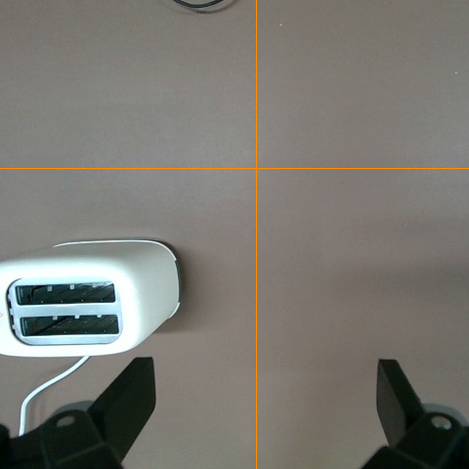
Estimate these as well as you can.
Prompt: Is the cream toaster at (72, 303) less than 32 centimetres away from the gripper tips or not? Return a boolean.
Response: False

